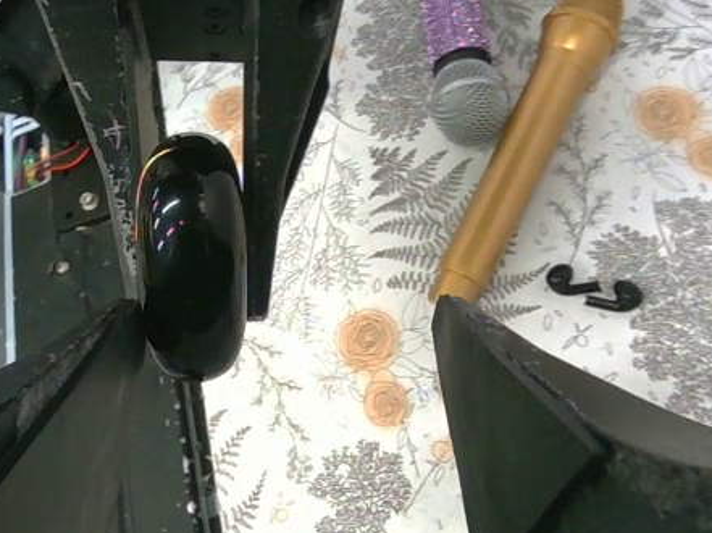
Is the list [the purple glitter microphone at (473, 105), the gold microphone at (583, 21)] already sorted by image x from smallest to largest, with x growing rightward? yes
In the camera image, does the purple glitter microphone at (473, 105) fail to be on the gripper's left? yes
